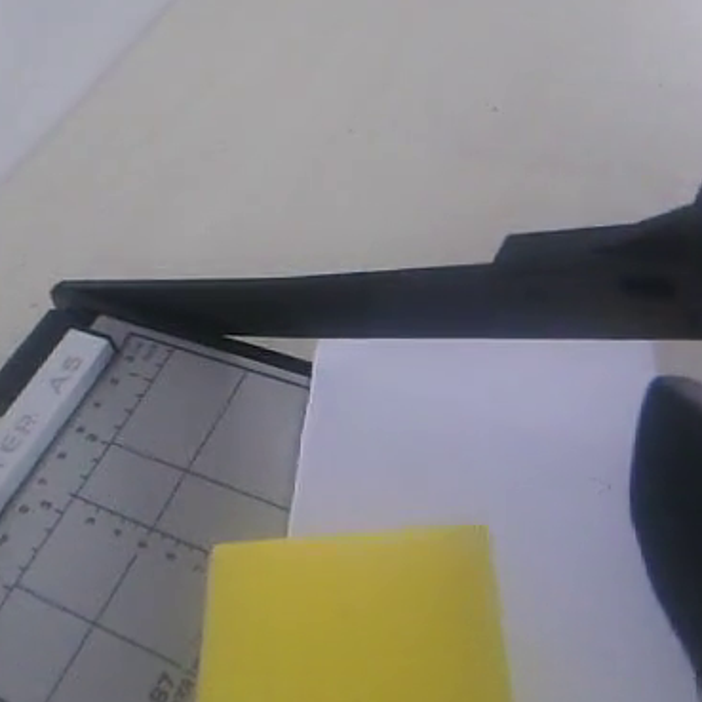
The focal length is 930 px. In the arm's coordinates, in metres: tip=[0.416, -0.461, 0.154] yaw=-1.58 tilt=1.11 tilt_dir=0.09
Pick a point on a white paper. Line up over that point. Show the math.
White paper: pixel (478, 455)
Spot straight below the gripper: (402, 697)
Gap right in the image: about 0.021 m
Gap up in the image: about 0.081 m
Image right, in the arm's axes = (cos(yaw), sin(yaw)) = (cos(-1.58), sin(-1.58)) = (-0.009, -1.000)
Image up, in the arm's axes = (-sin(yaw), cos(yaw)) = (1.000, -0.009)
Move = gap right * image right + gap up * image up = 0.021 * (-0.009, -1.000) + 0.081 * (1.000, -0.009) = (0.081, -0.022) m
Goal = tip + move = (0.416, -0.461) + (0.081, -0.022) = (0.497, -0.483) m
Length of the move = sqrt(0.081^2 + (-0.022)^2) = 0.084 m
Lined up to begin with (within 0.02 m)? 0.084 >= 0.02, so no
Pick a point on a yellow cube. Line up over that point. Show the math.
Yellow cube: pixel (354, 634)
Spot straight below the gripper: (402, 697)
Gap right in the image: about -0.008 m
Gap up in the image: about 0.012 m
Image right, in the arm's axes = (cos(yaw), sin(yaw)) = (cos(-1.58), sin(-1.58)) = (-0.009, -1.000)
Image up, in the arm's axes = (-sin(yaw), cos(yaw)) = (1.000, -0.009)
Move = gap right * image right + gap up * image up = -0.008 * (-0.009, -1.000) + 0.012 * (1.000, -0.009) = (0.012, 0.008) m
Goal = tip + move = (0.416, -0.461) + (0.012, 0.008) = (0.428, -0.453) m
Length of the move = sqrt(0.012^2 + 0.008^2) = 0.014 m
Lined up to begin with (within 0.02 m)? 0.014 < 0.02, so yes
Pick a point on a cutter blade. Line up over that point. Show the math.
Cutter blade: pixel (383, 303)
Spot straight below the gripper: (402, 697)
Gap right in the image: about 0.001 m
Gap up in the image: about 0.108 m
Image right, in the arm's axes = (cos(yaw), sin(yaw)) = (cos(-1.58), sin(-1.58)) = (-0.009, -1.000)
Image up, in the arm's axes = (-sin(yaw), cos(yaw)) = (1.000, -0.009)
Move = gap right * image right + gap up * image up = 0.001 * (-0.009, -1.000) + 0.108 * (1.000, -0.009) = (0.108, -0.002) m
Goal = tip + move = (0.416, -0.461) + (0.108, -0.002) = (0.524, -0.463) m
Length of the move = sqrt(0.108^2 + (-0.002)^2) = 0.108 m
Lined up to begin with (within 0.02 m)? 0.108 >= 0.02, so no
